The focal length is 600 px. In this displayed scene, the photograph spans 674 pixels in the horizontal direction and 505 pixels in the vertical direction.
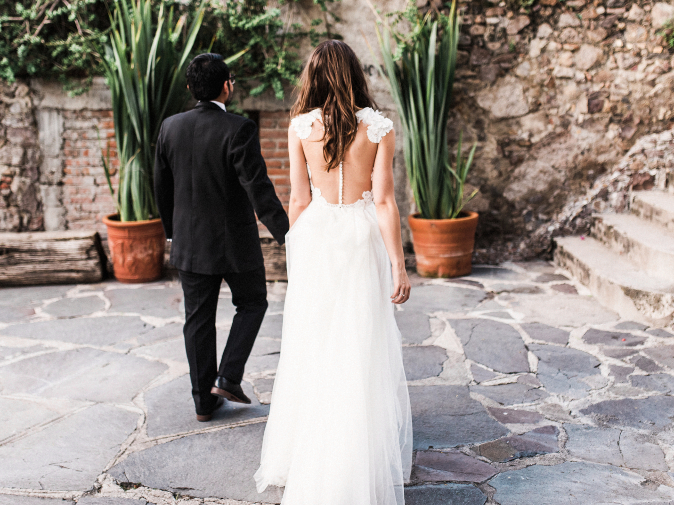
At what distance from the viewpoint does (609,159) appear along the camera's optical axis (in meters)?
5.56

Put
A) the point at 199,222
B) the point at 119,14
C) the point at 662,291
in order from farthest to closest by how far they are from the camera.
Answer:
1. the point at 119,14
2. the point at 662,291
3. the point at 199,222

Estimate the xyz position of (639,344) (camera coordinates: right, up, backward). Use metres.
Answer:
(1.81, -0.55, -3.59)

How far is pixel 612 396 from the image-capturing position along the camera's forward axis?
3.00 meters

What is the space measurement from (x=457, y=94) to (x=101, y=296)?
3.57 meters

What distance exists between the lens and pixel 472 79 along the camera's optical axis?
5.48 meters

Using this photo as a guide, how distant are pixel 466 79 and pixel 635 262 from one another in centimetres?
221

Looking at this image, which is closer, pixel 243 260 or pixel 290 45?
pixel 243 260

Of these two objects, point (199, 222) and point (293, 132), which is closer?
point (293, 132)

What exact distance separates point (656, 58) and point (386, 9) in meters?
2.46

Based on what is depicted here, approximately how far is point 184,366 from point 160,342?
43cm

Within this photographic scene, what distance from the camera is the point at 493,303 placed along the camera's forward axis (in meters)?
4.44

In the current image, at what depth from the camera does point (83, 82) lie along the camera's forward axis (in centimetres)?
540

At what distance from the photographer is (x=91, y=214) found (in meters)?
5.68

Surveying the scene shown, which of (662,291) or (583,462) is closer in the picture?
(583,462)

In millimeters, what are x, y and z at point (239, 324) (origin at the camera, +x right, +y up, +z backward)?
(-452, -337, -2792)

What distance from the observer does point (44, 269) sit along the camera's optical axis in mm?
5014

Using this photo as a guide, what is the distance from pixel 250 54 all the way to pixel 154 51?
87 centimetres

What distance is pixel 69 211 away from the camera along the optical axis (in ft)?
18.6

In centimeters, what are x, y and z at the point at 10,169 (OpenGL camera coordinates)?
(-304, 78, -555)

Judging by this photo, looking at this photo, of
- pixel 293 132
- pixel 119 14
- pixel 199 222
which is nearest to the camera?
pixel 293 132

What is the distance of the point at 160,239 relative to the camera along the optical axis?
5.14m

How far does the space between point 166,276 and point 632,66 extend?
4.58m
